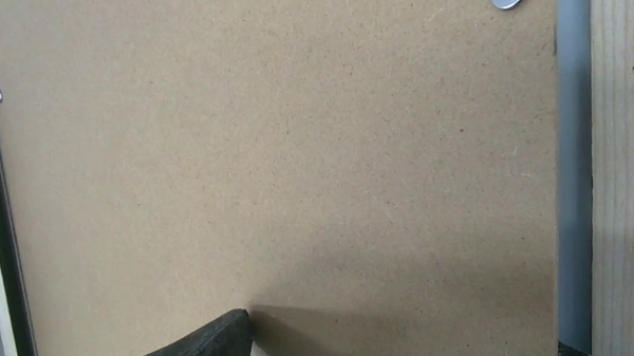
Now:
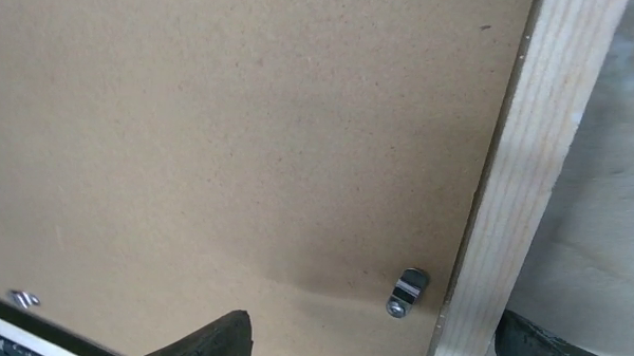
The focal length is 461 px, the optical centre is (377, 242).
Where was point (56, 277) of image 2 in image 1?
out of view
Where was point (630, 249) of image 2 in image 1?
out of view
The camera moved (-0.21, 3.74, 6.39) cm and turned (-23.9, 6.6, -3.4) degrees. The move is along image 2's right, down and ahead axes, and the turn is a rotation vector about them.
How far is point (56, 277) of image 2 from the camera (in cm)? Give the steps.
Same point in image 1: out of view, so can't triangulate
Depth ≈ 22.7 cm
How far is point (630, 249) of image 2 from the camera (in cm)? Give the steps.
Same point in image 1: out of view, so can't triangulate
Depth ≈ 12.4 cm
